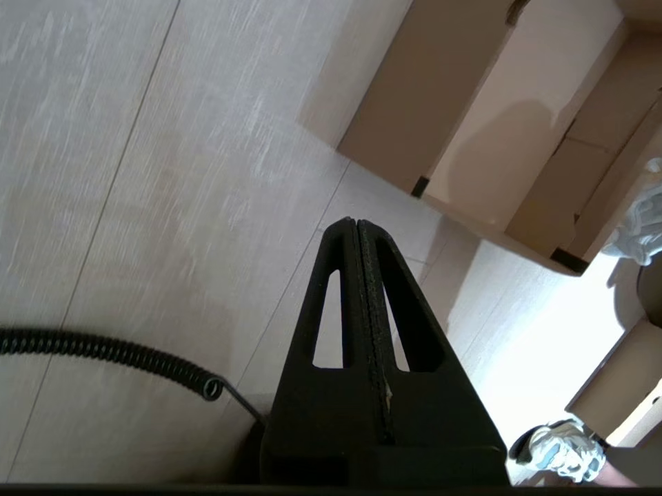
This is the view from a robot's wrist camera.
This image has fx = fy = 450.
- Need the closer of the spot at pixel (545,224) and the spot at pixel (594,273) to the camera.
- The spot at pixel (545,224).
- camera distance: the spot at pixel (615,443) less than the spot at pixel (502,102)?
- No.
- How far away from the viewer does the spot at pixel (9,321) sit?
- 36 centimeters.
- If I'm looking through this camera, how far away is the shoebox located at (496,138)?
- 54 centimeters.
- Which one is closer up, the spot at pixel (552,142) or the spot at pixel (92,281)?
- The spot at pixel (92,281).
